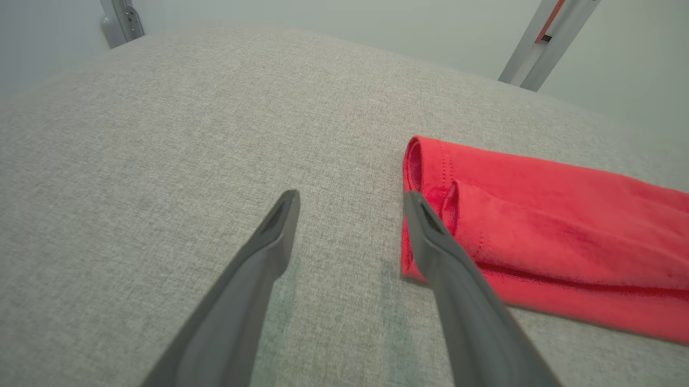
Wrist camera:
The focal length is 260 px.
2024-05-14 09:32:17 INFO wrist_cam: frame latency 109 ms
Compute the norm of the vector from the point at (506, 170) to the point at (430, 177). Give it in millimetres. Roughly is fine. 53 mm.
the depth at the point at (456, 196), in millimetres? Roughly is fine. 135 mm.
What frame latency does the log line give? 109 ms
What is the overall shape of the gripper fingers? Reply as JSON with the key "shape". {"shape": "long and tapered"}
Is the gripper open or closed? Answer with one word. Open
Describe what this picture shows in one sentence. Two dark gripper fingers reach over a light grey, textured surface, with a piece of red fabric lying to the right and pale walls behind.
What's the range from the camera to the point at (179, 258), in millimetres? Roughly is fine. 123 mm.
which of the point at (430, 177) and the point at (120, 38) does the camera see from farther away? The point at (120, 38).
